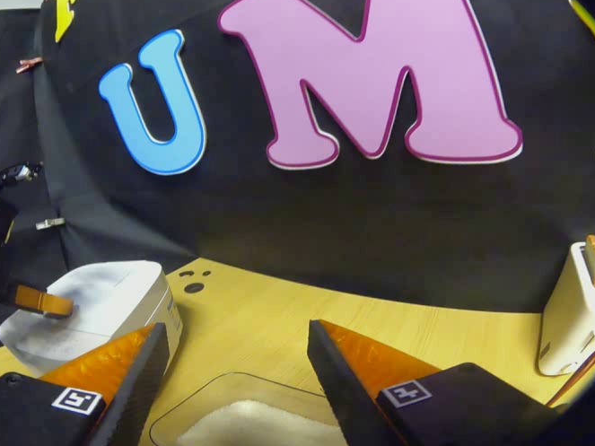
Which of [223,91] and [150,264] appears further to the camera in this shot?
[150,264]

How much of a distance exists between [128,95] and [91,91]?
7.19 inches

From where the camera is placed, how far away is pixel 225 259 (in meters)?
0.74

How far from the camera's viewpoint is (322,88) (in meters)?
0.33

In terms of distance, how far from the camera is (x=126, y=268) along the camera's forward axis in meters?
0.44

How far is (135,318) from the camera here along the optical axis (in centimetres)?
31.4

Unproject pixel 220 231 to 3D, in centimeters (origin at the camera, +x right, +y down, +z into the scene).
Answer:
(-17.9, 2.5, 65.3)

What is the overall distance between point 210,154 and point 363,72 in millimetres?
317

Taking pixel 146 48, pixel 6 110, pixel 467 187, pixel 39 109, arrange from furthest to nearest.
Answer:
pixel 39 109
pixel 6 110
pixel 146 48
pixel 467 187

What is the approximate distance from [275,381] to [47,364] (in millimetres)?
327

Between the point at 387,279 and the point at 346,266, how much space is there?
0.279ft

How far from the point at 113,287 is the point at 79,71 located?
65.8cm

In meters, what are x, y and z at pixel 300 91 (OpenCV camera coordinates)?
(0.012, -0.194, 0.345)

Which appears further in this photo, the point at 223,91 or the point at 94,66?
the point at 94,66

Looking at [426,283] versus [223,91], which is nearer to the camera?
[223,91]

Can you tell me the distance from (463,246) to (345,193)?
216 millimetres

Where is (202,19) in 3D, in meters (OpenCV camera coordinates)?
(-0.123, -0.360, 0.323)

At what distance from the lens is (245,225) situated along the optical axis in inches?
23.35

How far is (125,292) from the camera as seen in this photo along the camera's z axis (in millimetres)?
356

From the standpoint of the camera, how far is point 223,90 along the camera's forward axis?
0.39m

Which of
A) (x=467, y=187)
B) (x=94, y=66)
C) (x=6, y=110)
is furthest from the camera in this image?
(x=6, y=110)

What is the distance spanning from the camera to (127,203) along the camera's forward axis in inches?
28.76

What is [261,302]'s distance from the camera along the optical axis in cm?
62.7
